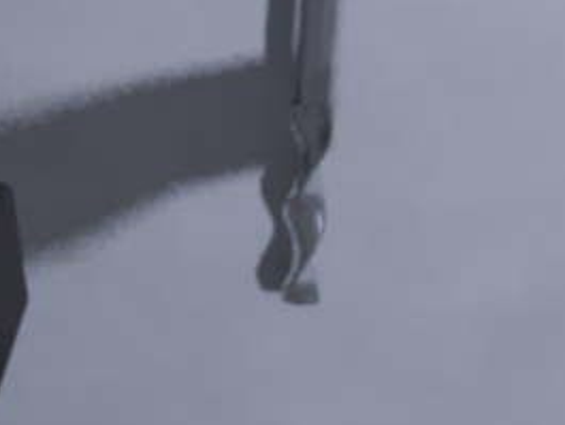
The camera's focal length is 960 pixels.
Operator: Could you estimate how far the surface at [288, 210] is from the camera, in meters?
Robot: 0.175 m
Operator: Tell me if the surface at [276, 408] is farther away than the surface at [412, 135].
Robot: Yes
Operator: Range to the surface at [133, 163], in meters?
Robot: 0.175 m
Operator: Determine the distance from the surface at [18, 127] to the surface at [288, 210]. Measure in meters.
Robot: 0.051 m
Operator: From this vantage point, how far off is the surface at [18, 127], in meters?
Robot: 0.169 m
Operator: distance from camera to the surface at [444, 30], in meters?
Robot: 0.161 m
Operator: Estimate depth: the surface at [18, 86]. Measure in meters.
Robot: 0.165 m
